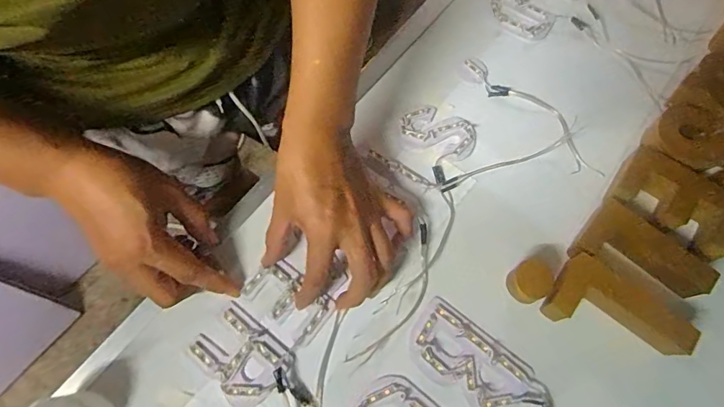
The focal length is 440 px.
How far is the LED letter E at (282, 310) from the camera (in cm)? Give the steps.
Edges: (254, 275), (318, 330)
Physical size ≈ 7.6 cm
Size in the image = √((318 - 254)² + (330 - 275)²) = 84 px
Distance from the camera = focal length · physical size / size in the image = 440 · 7.6 / 84 = 39.8 cm
